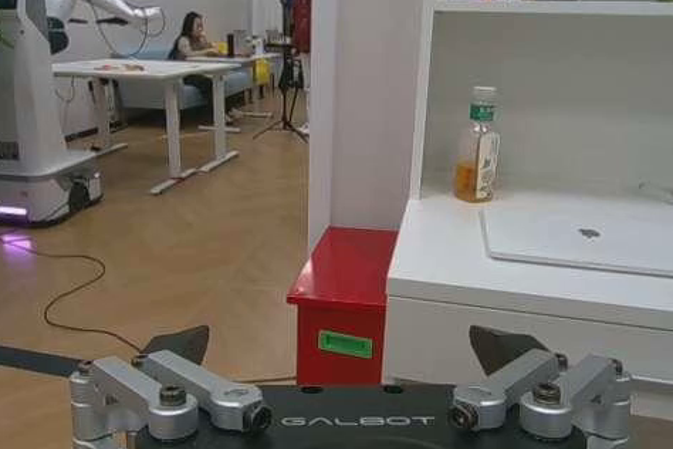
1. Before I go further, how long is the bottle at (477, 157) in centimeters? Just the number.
20.2
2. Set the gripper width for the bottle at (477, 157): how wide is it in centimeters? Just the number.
6.5
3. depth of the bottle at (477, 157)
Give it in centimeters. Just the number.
96.9
